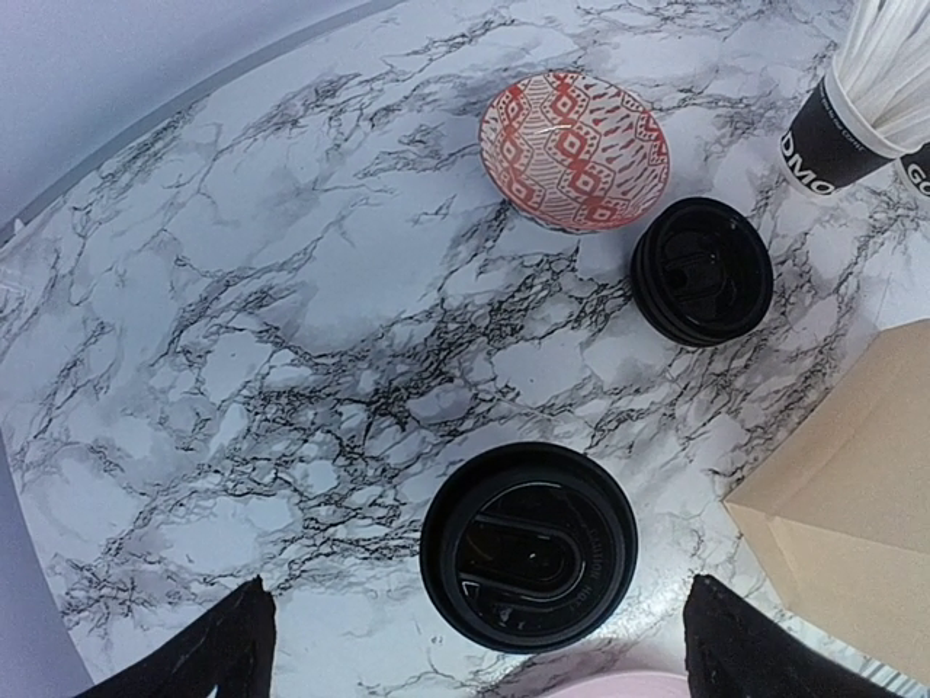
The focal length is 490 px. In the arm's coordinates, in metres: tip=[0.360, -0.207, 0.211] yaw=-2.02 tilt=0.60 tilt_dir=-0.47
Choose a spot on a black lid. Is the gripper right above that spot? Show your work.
Black lid: pixel (528, 544)
Where the gripper would land: (476, 539)
Gap right in the image ≈ 0.019 m
Gap up in the image ≈ -0.003 m
Image right, in the arm's axes = (cos(yaw), sin(yaw)) = (cos(-2.02), sin(-2.02)) = (-0.434, -0.901)
Image up, in the arm's axes = (-sin(yaw), cos(yaw)) = (0.901, -0.434)
Move = gap right · image right + gap up · image up = 0.019 · (-0.434, -0.901) + (-0.003) · (0.901, -0.434) = (-0.011, -0.016) m
Target = tip + move = (0.360, -0.207) + (-0.011, -0.016) = (0.349, -0.223) m
Distance to move = √((-0.011)² + (-0.016)²) = 0.019 m
Lined up (within 0.02 m)? 0.019 < 0.02, so yes
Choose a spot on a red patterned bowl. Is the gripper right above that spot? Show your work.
Red patterned bowl: pixel (573, 149)
Where the gripper would land: (476, 539)
Gap right in the image ≈ 0.072 m
Gap up in the image ≈ 0.233 m
Image right, in the arm's axes = (cos(yaw), sin(yaw)) = (cos(-2.02), sin(-2.02)) = (-0.434, -0.901)
Image up, in the arm's axes = (-sin(yaw), cos(yaw)) = (0.901, -0.434)
Move = gap right · image right + gap up · image up = 0.072 · (-0.434, -0.901) + 0.233 · (0.901, -0.434) = (0.179, -0.166) m
Target = tip + move = (0.360, -0.207) + (0.179, -0.166) = (0.539, -0.373) m
Distance to move = √(0.179² + (-0.166)²) = 0.244 m
Lined up (within 0.02 m)? 0.244 ≥ 0.02, so no
